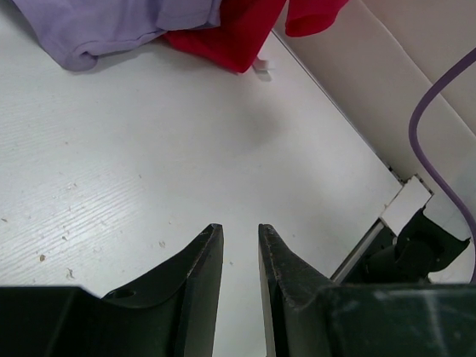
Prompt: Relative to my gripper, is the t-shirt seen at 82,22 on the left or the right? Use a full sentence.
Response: The t-shirt seen at 82,22 lies to the gripper's left.

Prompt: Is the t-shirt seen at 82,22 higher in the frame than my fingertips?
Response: Yes.

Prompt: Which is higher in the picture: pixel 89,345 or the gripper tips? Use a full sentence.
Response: In the picture, the gripper tips appear higher than pixel 89,345.

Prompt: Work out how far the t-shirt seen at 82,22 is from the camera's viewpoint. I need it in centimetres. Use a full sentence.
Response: The camera sees the t-shirt seen at 82,22 at a depth of 41.1 cm.

